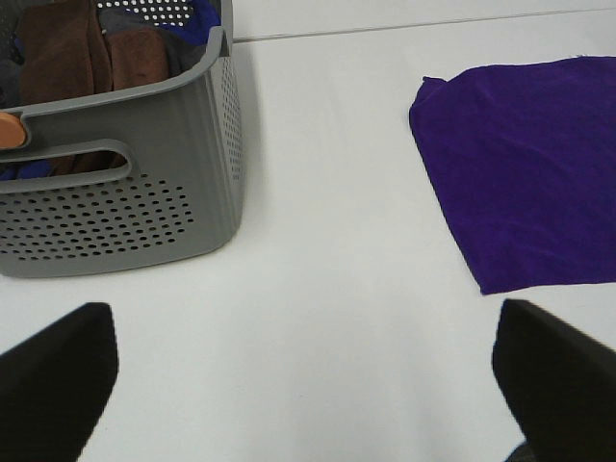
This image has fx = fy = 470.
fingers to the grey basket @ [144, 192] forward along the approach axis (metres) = 0.240
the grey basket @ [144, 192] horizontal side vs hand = left
